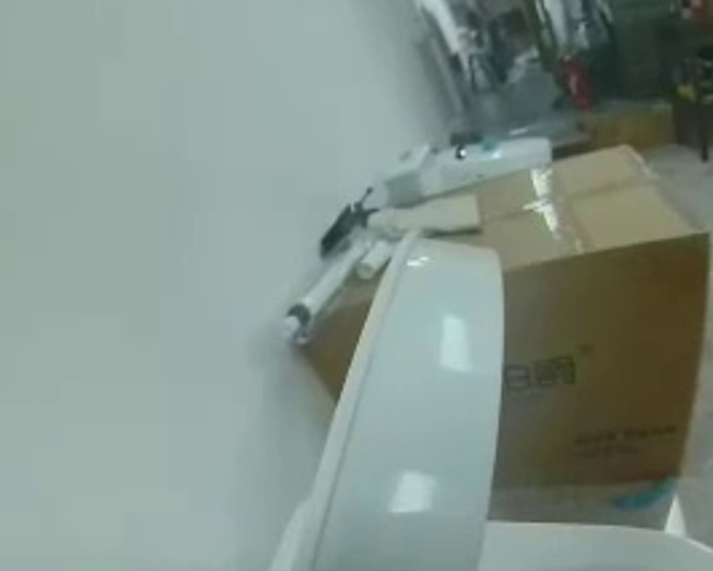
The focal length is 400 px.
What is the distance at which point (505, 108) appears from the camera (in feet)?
11.46

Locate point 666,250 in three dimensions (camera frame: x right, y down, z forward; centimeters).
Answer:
(48.8, -7.8, 56.7)

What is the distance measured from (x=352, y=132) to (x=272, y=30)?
45.6 centimetres

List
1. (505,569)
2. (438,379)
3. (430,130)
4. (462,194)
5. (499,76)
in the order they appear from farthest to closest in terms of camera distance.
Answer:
(499,76)
(430,130)
(462,194)
(505,569)
(438,379)

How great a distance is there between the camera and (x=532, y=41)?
3463mm

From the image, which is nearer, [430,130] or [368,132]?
[368,132]

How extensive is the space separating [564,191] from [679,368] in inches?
17.90

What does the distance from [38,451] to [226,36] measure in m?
0.99

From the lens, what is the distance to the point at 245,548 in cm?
58.9

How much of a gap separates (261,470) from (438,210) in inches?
30.26

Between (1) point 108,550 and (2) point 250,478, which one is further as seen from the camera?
(2) point 250,478

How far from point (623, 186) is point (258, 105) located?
0.85 metres

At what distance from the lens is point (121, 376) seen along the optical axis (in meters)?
0.51

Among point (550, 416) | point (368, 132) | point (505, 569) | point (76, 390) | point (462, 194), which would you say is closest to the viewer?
point (505, 569)

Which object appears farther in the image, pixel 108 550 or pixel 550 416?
pixel 550 416

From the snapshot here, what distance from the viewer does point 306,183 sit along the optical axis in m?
1.11

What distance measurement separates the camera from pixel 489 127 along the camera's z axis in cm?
345.5

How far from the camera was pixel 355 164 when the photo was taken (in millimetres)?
1440

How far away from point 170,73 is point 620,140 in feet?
9.90

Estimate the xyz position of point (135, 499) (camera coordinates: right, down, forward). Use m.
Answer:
(-0.310, 0.282, 0.459)

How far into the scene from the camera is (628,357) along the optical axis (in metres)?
0.67

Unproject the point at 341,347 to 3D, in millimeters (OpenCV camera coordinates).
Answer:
(-32, 132, 865)

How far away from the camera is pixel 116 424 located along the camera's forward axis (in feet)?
1.57
